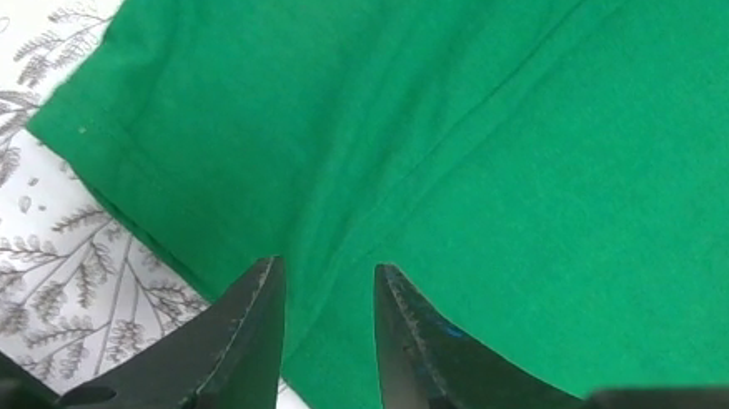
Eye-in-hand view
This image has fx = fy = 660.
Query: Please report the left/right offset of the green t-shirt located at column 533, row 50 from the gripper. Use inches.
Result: right by 2.8 inches
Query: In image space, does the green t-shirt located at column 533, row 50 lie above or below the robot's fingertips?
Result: above
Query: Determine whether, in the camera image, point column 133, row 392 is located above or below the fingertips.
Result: below
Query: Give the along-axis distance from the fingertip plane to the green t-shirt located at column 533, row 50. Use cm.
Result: 10.3 centimeters
